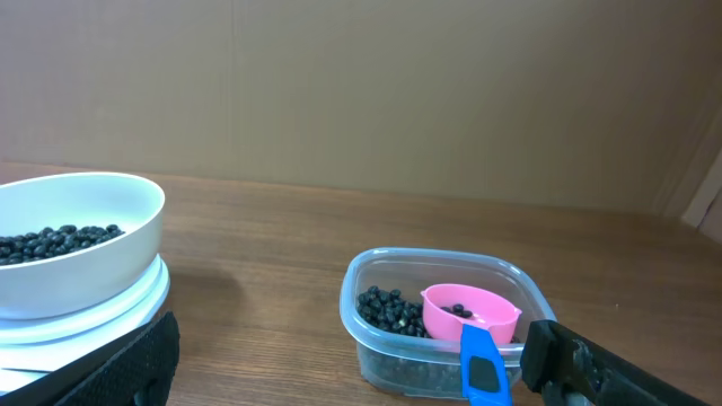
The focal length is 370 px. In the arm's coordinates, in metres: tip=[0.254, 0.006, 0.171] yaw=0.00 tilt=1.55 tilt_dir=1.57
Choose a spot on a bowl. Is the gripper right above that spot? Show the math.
Bowl: pixel (51, 287)
Spot straight below the gripper: below the image
Gap right in the image ≈ -0.206 m
Gap up in the image ≈ 0.129 m
Image right, in the arm's axes = (cos(yaw), sin(yaw)) = (cos(0.00), sin(0.00)) = (1.000, 0.000)
Image up, in the arm's axes = (-sin(yaw), cos(yaw)) = (0.000, 1.000)
Move = gap right × image right + gap up × image up = -0.206 × (1.000, 0.000) + 0.129 × (0.000, 1.000) = (-0.206, 0.129) m
New position = tip + move = (0.254, 0.006) + (-0.206, 0.129) = (0.048, 0.135) m
Length of the move = √((-0.206)² + 0.129²) = 0.243 m
Lined up (within 0.02 m)? 0.243 ≥ 0.02, so no
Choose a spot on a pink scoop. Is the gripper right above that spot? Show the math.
Pink scoop: pixel (477, 302)
Spot straight below the gripper: below the image
Gap right in the image ≈ 0.115 m
Gap up in the image ≈ 0.182 m
Image right, in the arm's axes = (cos(yaw), sin(yaw)) = (cos(0.00), sin(0.00)) = (1.000, 0.000)
Image up, in the arm's axes = (-sin(yaw), cos(yaw)) = (0.000, 1.000)
Move = gap right × image right + gap up × image up = 0.115 × (1.000, 0.000) + 0.182 × (0.000, 1.000) = (0.115, 0.182) m
New position = tip + move = (0.254, 0.006) + (0.115, 0.182) = (0.369, 0.188) m
Length of the move = √(0.115² + 0.182²) = 0.215 m
Lined up (within 0.02 m)? 0.215 ≥ 0.02, so no
